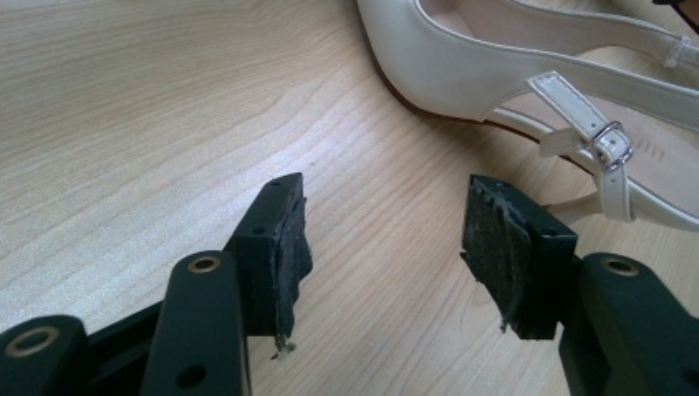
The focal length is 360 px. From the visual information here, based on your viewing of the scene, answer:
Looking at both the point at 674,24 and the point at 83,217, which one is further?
the point at 674,24

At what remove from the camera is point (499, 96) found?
0.491ft

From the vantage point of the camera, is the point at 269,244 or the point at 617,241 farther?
the point at 617,241

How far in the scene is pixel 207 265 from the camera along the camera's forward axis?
0.236ft

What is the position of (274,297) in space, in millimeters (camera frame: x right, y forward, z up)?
(-16, 76, -21)

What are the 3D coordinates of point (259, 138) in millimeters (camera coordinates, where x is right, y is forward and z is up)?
(-38, 151, 25)

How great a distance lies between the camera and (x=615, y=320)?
5.7cm

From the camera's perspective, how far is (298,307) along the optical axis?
132 mm

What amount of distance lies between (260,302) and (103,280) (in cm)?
6.9

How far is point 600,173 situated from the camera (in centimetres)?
13.5

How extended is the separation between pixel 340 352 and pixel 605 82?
0.132 metres

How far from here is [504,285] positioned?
0.085 meters

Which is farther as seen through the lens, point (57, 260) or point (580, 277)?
point (57, 260)

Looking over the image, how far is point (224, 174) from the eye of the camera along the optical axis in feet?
0.459

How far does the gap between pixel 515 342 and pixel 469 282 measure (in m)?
0.033

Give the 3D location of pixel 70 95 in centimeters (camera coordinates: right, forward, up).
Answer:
(-10.2, 12.9, 3.8)

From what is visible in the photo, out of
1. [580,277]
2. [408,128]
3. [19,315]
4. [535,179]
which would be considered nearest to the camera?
[580,277]

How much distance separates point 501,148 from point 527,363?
0.114 m

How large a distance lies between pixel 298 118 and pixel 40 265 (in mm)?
106

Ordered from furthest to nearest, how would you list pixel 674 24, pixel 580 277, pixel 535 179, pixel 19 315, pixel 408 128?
pixel 674 24, pixel 535 179, pixel 408 128, pixel 19 315, pixel 580 277

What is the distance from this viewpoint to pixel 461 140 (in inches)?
7.78

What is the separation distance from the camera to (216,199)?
13.5 cm
